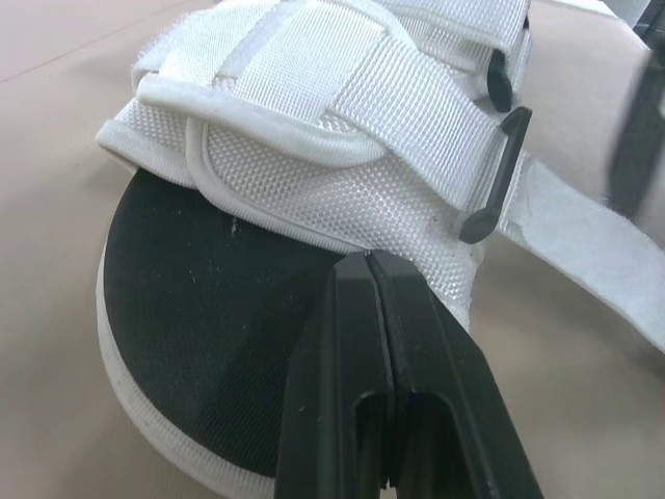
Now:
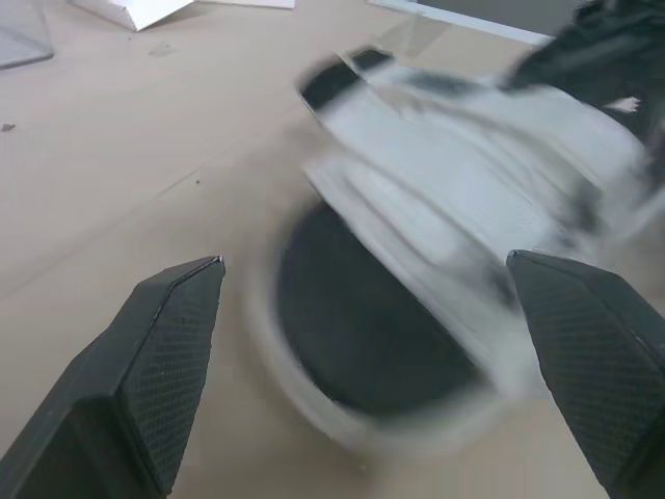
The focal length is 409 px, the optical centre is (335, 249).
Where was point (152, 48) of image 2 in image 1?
out of view
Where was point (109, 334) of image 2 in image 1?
on the gripper
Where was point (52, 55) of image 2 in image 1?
out of view
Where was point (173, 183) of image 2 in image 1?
out of view
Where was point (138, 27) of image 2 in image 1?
out of view
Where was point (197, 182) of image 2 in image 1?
out of view
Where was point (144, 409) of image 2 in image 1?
on the gripper
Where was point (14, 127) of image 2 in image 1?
out of view
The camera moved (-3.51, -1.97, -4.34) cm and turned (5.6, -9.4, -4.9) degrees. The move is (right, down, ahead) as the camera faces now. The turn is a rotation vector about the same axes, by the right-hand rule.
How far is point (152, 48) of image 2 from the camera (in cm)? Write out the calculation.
Same point in image 1: out of view, so can't triangulate
Depth ≈ 36.3 cm
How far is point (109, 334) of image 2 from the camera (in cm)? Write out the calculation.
Same point in image 1: it moves with the camera, so can't triangulate
Depth ≈ 6.4 cm
